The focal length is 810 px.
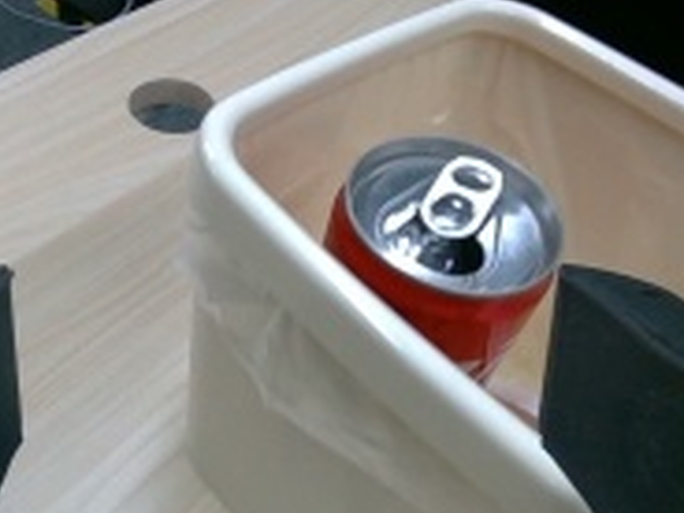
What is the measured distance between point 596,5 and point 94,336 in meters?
0.912

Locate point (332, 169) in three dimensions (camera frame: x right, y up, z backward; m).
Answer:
(-0.004, 0.029, -0.274)

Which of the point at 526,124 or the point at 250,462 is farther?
the point at 526,124

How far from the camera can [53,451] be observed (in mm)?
295

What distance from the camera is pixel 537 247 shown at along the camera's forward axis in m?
0.204

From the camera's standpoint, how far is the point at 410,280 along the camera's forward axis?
189 mm

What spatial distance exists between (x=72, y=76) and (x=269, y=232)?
12.16 inches

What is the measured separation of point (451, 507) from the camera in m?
0.191

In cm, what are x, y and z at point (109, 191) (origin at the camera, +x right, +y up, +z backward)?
(-11.6, 3.3, -39.3)

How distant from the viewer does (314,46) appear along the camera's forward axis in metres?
0.519

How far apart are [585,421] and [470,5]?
0.702ft

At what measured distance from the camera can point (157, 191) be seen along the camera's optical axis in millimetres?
400

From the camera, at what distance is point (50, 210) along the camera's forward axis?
376 mm

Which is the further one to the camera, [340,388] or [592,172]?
[592,172]

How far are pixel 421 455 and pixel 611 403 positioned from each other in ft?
0.327

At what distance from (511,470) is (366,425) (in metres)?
0.039

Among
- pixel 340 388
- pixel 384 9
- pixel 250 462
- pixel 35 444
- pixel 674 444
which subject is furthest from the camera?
pixel 384 9

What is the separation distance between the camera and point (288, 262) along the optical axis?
187mm

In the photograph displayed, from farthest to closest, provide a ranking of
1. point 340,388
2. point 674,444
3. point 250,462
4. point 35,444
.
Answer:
point 35,444 > point 250,462 > point 340,388 > point 674,444

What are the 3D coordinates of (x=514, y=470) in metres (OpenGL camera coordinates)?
(0.034, -0.043, -0.167)

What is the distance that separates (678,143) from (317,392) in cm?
15.5

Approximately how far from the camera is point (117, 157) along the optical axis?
1.346 ft

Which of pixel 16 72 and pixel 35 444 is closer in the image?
pixel 35 444
